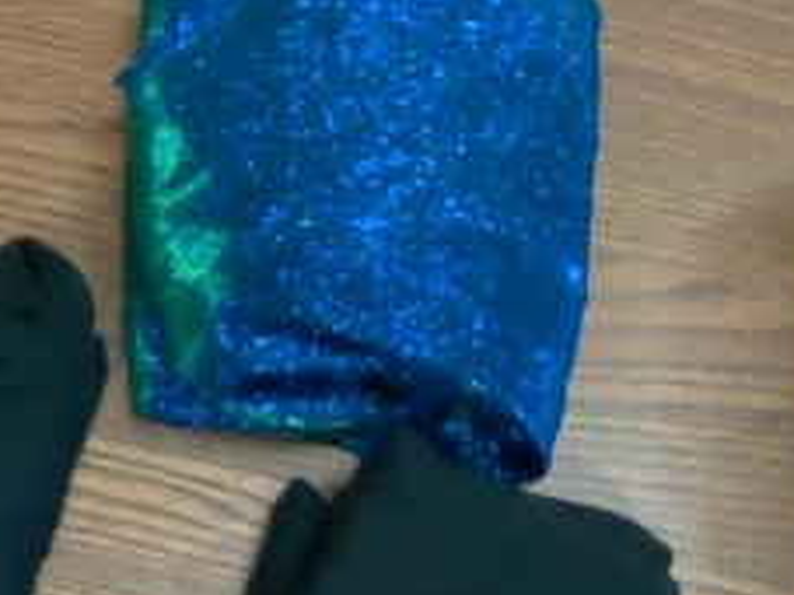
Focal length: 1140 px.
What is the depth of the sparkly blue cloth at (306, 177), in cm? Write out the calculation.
True size ≈ 15.9 cm
Opposite edges: (131, 166), (588, 197)
Size in the image = √((588 − 131)² + (197 − 166)²) = 458 px
Depth = focal length × true size ÷ size in the image = 1140 × 15.9 ÷ 458 = 39.6 cm
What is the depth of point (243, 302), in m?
0.352
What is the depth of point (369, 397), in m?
0.378
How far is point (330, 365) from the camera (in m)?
0.357
